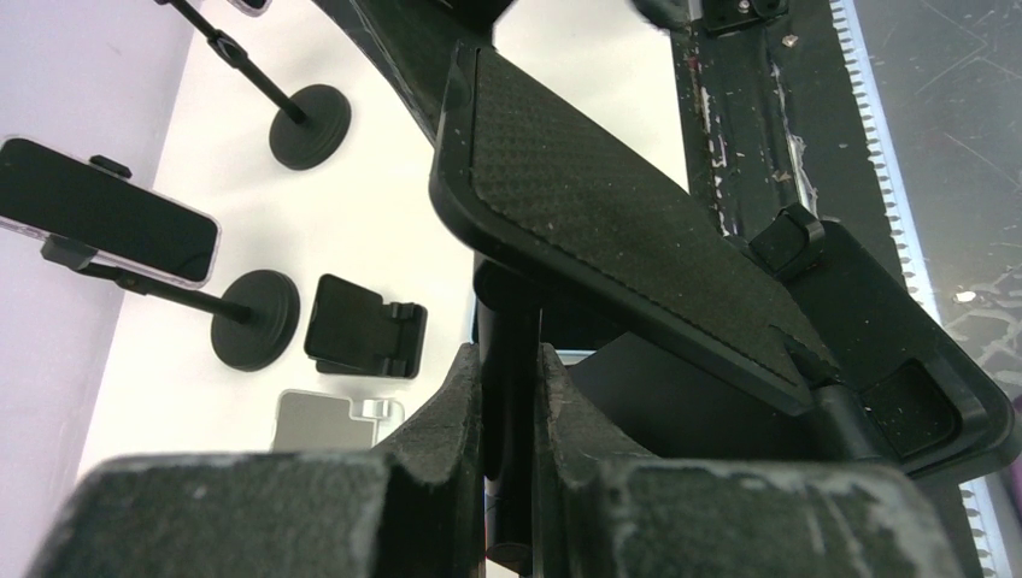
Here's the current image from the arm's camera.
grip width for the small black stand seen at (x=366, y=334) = 7 centimeters
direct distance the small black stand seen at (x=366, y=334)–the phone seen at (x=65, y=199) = 24 centimeters
